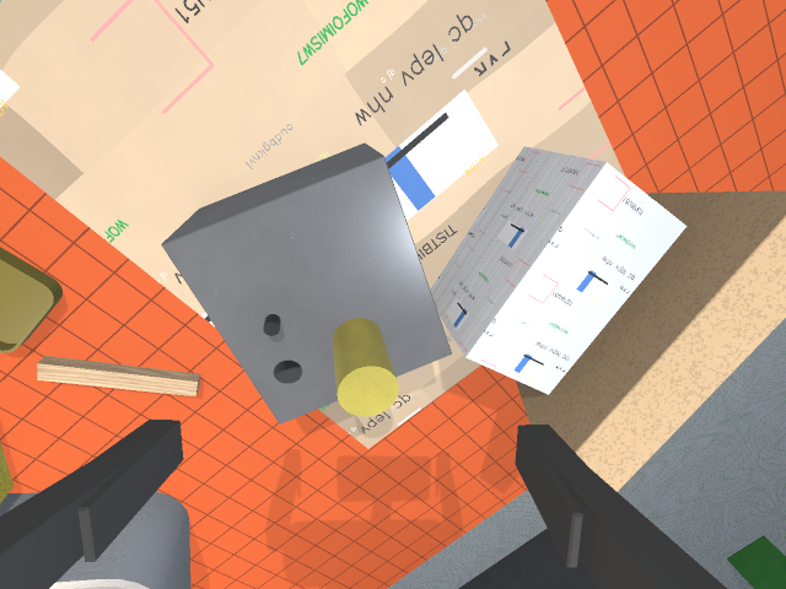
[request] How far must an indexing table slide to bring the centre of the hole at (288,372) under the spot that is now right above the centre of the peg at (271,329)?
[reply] Around 3.3 cm.
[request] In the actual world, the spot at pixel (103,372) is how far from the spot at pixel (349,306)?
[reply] Around 18.8 cm.
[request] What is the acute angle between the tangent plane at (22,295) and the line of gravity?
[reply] Around 90°.
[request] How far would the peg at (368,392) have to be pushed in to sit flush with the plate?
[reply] Around 4.6 cm.
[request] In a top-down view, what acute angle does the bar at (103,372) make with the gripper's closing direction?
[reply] Around 16°.
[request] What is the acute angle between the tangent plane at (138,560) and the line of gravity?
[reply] Around 0°.
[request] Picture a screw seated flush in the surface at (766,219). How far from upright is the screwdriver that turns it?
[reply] Around 68°.
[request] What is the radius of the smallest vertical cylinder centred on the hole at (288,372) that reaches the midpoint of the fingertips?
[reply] Around 4.8 cm.
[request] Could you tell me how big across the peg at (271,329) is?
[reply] Around 0.8 cm.
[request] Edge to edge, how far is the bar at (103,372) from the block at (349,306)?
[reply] Around 6.1 cm.
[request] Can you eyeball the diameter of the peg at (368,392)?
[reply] Around 2.8 cm.
